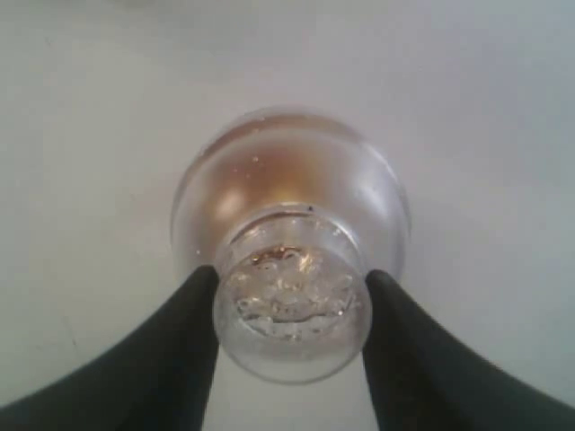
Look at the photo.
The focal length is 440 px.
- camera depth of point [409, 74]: 0.332 metres
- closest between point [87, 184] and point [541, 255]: point [87, 184]
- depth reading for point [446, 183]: 0.341 metres
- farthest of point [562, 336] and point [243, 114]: point [562, 336]
